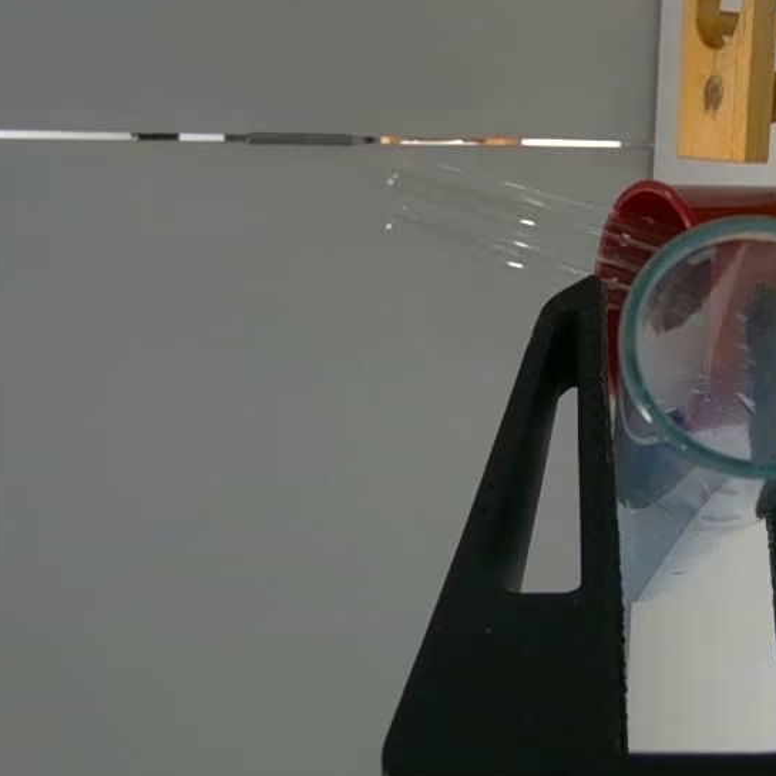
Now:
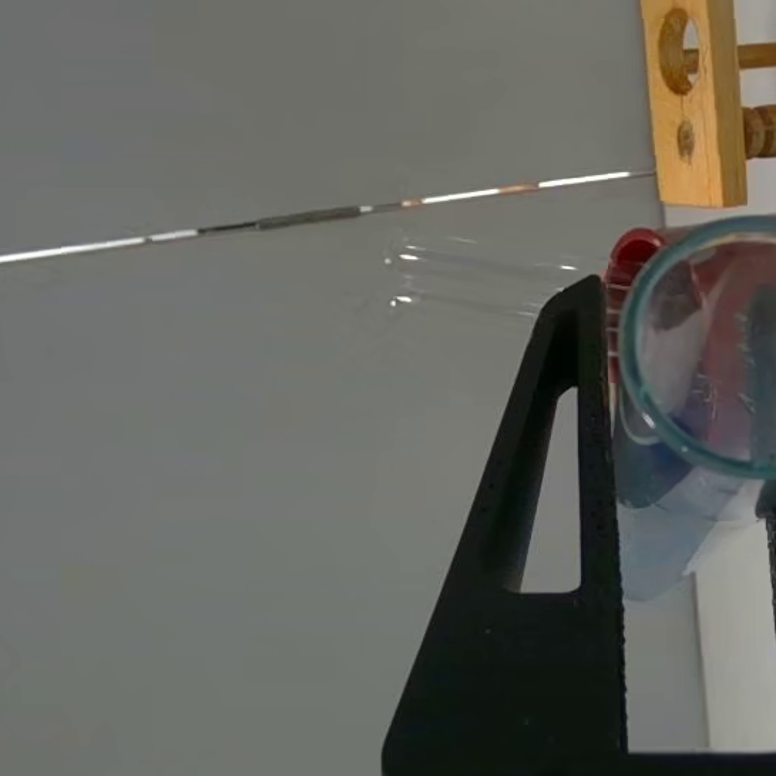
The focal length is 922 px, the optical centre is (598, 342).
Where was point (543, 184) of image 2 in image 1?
[526, 141]
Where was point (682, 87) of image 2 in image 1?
[716, 42]
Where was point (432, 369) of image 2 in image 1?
[406, 309]
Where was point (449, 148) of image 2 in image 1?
[452, 90]
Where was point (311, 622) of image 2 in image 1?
[251, 549]
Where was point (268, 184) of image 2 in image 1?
[266, 98]
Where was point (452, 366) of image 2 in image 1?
[426, 309]
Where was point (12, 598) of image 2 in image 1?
out of view
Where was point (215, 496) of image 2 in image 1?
[171, 408]
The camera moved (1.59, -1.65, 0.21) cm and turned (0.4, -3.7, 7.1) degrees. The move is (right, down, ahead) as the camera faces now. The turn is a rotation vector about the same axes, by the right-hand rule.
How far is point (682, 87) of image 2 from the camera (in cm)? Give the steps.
Match in image 1: (716, 42)
Lens distortion: small
Corrected for the turn = (716, 42) rotated by (-0.4, 3.7, -7.1) degrees = (739, 30)
Disparity in x = 739 − 682 = 57 px
Pixels from centre = 739 − 598 = 141 px
Depth = (focal length × move right − pixels from centre × move ahead) ÷ disparity = (922 × 1.59 − 141 × 0.21) ÷ 57 = (1465.98 − 29.61) ÷ 57 = 1436.37 ÷ 57 = 25.2 cm
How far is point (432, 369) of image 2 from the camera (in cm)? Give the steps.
Match in image 1: (406, 309)
Lens distortion: small
Corrected for the turn = (406, 309) rotated by (-0.4, 3.7, -7.1) degrees = (465, 336)
Disparity in x = 465 − 432 = 33 px
Pixels from centre = 465 − 598 = -133 px
Depth = (focal length × move right − pixels from centre × move ahead) ÷ disparity = (922 × 1.59 − (-133) × 0.21) ÷ 33 = (1465.98 − (-27.93)) ÷ 33 = 1493.91 ÷ 33 = 45.3 cm
